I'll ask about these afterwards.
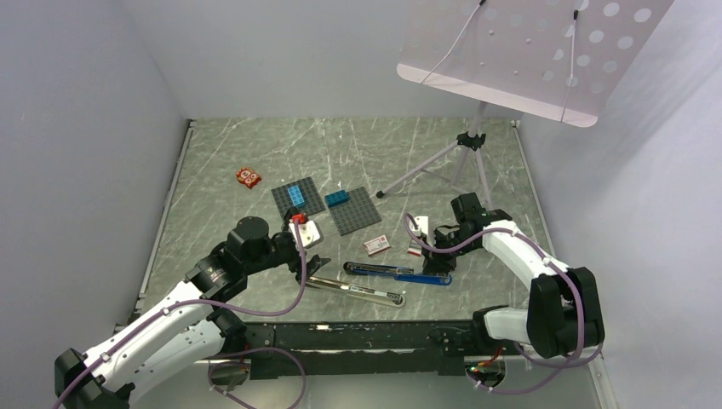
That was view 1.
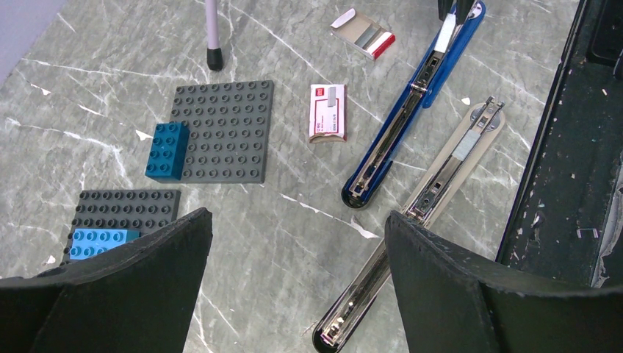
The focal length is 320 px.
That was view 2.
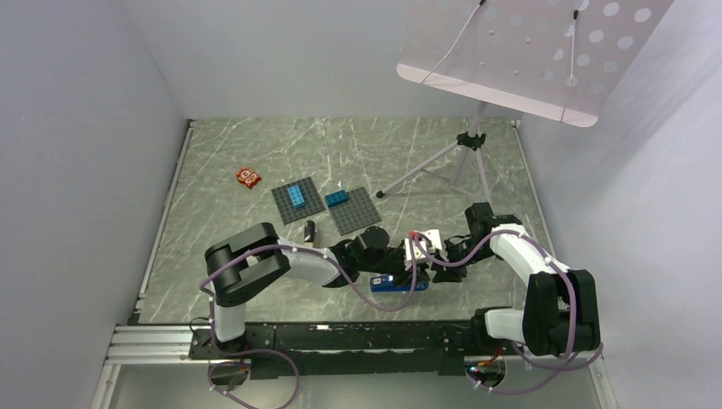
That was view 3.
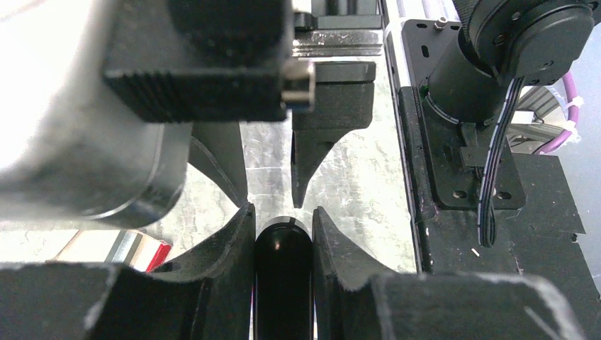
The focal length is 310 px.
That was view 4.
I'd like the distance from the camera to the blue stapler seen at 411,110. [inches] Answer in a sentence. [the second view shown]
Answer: Seen from the camera, the blue stapler seen at 411,110 lies at a depth of 12.6in.
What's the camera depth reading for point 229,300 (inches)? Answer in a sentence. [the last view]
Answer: The photo places point 229,300 at a depth of 2.8in.
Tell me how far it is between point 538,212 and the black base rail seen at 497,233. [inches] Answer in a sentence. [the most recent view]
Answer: The segment joining point 538,212 and the black base rail seen at 497,233 has a length of 1.6in.
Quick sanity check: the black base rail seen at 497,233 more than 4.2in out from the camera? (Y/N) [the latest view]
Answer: Y
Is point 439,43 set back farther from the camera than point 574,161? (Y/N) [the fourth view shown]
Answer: Y
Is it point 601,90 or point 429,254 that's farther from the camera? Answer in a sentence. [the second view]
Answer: Between point 601,90 and point 429,254, the object deeper in the scene is point 601,90.
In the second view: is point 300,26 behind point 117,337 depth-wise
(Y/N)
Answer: Y
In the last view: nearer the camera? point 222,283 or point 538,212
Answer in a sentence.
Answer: Checking point 222,283 against point 538,212, the one with less depth is point 222,283.
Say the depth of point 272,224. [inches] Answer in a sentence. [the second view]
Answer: The distance between the lens and point 272,224 is 13.1in.
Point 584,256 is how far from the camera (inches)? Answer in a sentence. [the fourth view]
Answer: The range from the camera to point 584,256 is 8.7in.
